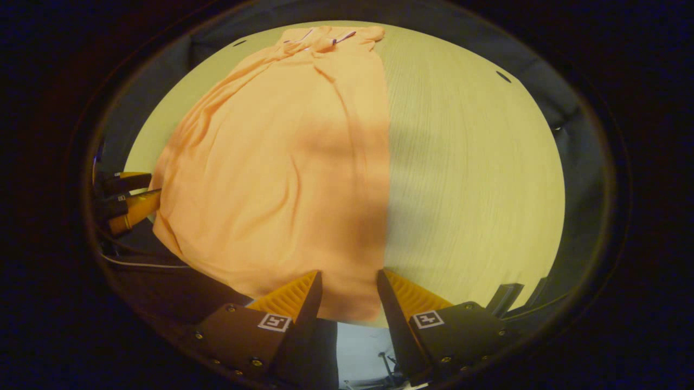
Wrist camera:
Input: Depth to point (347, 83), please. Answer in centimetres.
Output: 15.9 centimetres.
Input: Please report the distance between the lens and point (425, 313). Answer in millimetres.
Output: It's about 65 millimetres away.
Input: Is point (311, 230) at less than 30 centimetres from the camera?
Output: Yes.
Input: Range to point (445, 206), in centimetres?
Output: 13.9 centimetres or so.
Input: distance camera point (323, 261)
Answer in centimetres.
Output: About 13.8 centimetres from the camera.
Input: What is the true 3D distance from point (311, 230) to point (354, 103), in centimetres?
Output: approx 14.7 centimetres
